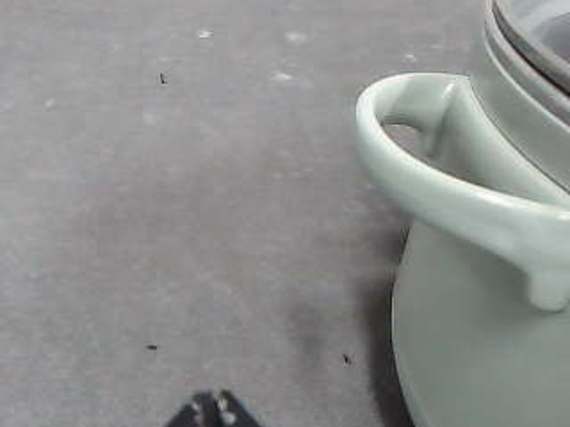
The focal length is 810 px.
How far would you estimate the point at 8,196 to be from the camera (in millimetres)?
375

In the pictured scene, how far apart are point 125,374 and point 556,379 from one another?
153 mm

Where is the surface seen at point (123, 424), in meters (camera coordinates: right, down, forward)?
(-0.054, 0.071, 0.267)

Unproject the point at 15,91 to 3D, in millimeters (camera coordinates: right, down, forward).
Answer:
(-159, -72, 470)

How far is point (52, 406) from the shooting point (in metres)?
0.269

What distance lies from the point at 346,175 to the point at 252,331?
136mm

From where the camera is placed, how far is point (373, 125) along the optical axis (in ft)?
0.621

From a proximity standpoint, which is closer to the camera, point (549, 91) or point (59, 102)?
point (549, 91)

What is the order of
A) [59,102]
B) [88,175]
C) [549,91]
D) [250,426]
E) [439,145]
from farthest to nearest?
[59,102] → [88,175] → [439,145] → [549,91] → [250,426]

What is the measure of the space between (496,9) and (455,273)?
7.1cm

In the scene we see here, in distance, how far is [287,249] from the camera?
1.190 ft

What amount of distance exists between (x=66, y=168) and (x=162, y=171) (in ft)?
0.160

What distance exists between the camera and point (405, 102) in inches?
8.75

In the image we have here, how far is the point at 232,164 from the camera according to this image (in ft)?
1.384

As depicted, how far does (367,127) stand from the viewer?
0.619 ft

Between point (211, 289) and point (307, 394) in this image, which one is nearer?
point (307, 394)

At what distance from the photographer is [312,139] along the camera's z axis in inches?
17.93

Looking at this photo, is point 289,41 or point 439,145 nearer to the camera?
point 439,145

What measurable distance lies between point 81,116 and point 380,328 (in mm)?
223

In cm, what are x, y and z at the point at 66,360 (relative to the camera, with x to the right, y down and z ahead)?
(-8.0, 5.4, 28.9)

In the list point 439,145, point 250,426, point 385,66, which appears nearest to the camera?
point 250,426

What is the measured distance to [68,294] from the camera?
12.62 inches

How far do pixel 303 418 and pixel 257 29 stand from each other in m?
0.374
